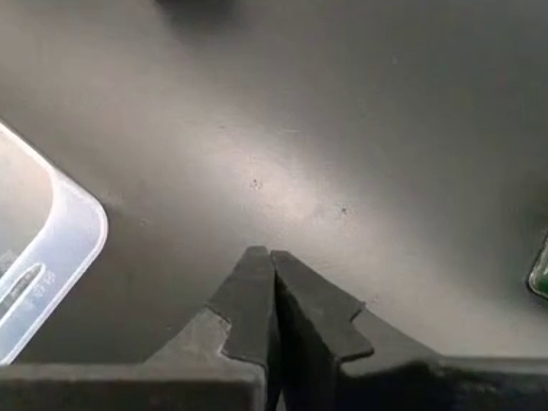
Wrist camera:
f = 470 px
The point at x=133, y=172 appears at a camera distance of 0.287 m.
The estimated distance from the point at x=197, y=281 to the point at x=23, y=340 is 0.109 m.
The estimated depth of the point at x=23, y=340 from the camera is 0.265 m.
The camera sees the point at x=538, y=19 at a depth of 0.296 m.
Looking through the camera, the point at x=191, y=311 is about 0.269 m away.
